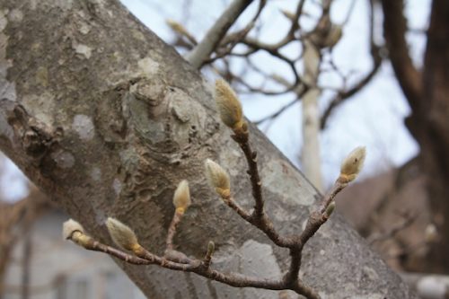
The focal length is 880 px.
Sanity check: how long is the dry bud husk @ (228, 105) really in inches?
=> 1 in
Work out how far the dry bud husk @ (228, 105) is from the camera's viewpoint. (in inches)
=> 15 in
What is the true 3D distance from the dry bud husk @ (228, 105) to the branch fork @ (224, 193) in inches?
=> 2 in
